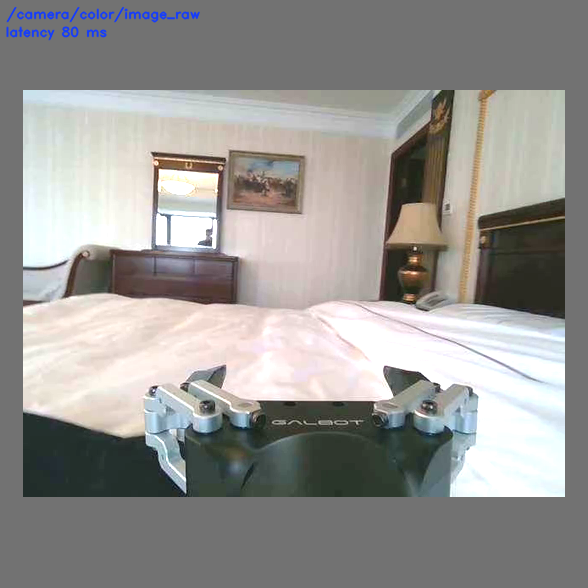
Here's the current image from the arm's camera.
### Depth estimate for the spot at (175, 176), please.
11 ft

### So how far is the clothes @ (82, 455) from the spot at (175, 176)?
12 ft

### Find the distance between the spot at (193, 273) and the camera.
10 ft

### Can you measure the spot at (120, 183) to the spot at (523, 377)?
13 ft

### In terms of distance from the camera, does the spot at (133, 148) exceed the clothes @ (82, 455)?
yes

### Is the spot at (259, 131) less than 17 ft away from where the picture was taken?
yes

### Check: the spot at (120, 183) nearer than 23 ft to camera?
yes

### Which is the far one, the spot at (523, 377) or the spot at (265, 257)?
the spot at (265, 257)

